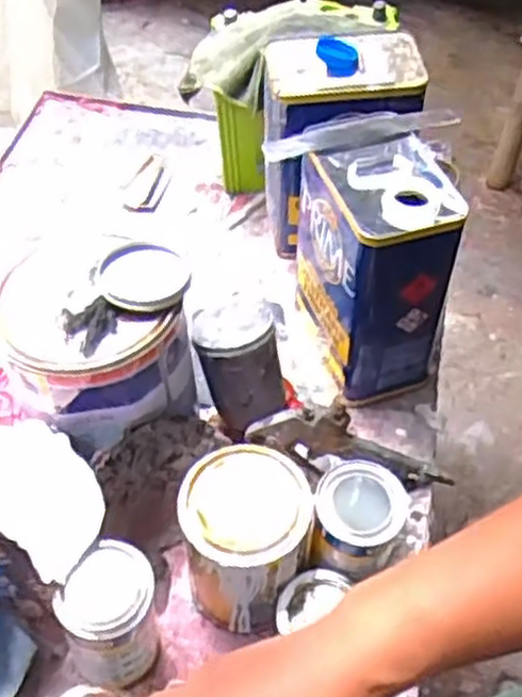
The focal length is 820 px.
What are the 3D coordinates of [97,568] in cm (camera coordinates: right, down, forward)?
(-12.3, 16.5, 63.1)

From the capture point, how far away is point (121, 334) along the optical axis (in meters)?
0.667

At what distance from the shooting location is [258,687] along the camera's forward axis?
41.7 cm

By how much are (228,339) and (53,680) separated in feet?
1.065

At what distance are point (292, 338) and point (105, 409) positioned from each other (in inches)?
11.76

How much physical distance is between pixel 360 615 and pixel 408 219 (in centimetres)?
39.3

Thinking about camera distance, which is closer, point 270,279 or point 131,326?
point 131,326

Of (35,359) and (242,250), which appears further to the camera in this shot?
(242,250)

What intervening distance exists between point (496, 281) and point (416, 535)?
136.0 centimetres

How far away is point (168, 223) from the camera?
1066mm

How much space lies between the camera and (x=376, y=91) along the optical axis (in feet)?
2.770

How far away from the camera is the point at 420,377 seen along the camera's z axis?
89.0 centimetres

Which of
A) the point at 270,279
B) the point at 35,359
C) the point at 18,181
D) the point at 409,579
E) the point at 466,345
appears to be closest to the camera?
the point at 409,579

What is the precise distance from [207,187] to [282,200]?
0.170 meters

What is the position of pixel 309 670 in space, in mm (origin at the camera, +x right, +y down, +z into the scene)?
(24, 159, 416)

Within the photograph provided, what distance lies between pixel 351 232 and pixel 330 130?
135 mm

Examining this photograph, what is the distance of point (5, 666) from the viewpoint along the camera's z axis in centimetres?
69.9

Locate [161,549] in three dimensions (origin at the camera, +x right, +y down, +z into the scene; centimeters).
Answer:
(-9.3, 18.6, 77.7)

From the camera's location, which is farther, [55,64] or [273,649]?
[55,64]

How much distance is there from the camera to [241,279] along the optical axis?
1.005 meters

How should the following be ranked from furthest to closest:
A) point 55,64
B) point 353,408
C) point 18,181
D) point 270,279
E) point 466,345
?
point 466,345 → point 55,64 → point 18,181 → point 270,279 → point 353,408

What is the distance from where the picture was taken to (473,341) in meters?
1.891

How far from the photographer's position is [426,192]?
731mm
